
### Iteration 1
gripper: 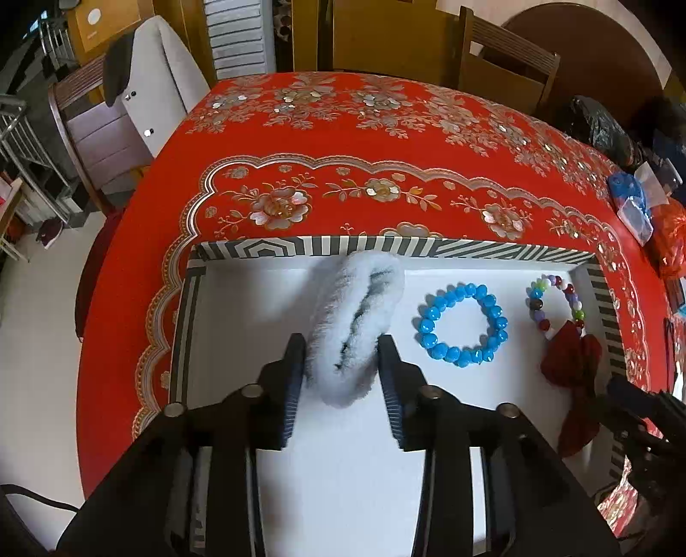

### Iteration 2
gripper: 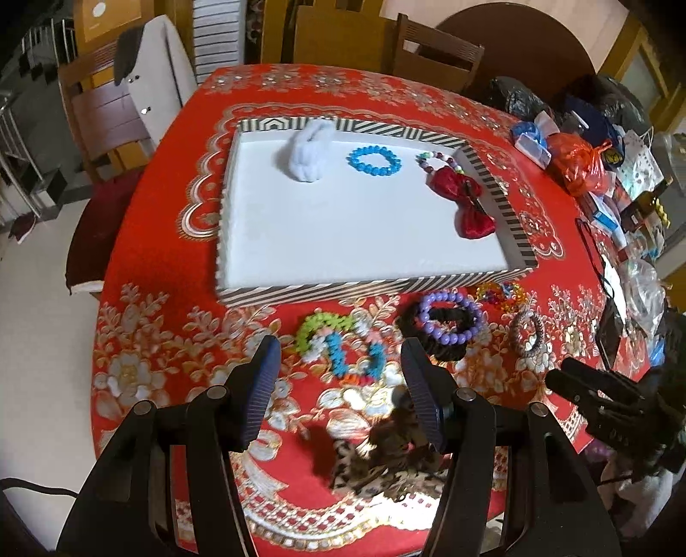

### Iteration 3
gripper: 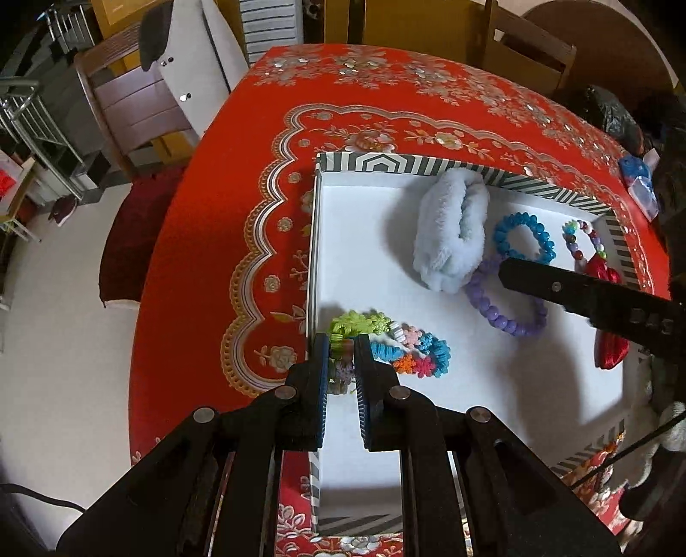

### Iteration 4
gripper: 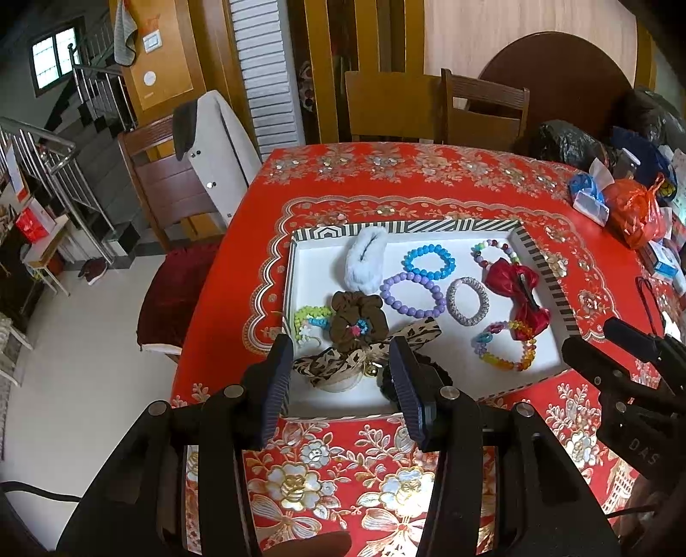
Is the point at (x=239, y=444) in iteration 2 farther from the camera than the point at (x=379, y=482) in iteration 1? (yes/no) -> no
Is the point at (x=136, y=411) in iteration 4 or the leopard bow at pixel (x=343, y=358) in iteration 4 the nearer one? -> the leopard bow at pixel (x=343, y=358) in iteration 4
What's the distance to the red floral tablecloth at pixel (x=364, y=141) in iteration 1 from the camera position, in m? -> ~0.24 meters
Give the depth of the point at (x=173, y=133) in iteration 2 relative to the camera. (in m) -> ~0.29 meters
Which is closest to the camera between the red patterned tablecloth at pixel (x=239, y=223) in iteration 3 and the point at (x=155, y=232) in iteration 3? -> the red patterned tablecloth at pixel (x=239, y=223) in iteration 3
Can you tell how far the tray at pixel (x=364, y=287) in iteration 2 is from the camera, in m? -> ~0.20 meters
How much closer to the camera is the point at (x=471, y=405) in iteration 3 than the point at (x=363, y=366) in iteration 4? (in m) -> 0.10 meters
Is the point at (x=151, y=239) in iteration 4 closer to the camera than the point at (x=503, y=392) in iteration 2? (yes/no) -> no
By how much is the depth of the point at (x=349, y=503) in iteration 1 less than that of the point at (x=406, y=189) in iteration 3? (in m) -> 0.08 meters
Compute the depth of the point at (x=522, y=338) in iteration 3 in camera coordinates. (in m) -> ~0.15 meters
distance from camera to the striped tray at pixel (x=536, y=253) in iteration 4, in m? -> ~0.29 meters
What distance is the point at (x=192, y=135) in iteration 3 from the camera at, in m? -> ~0.66 meters
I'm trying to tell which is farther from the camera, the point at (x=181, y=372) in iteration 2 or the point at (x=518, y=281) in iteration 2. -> the point at (x=518, y=281) in iteration 2
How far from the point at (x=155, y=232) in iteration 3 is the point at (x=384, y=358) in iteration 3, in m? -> ~0.63 meters
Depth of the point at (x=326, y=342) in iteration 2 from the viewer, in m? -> ~0.20 meters
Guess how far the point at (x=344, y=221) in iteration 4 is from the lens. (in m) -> ~0.39 meters
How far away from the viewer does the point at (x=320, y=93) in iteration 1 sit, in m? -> ~0.29 meters
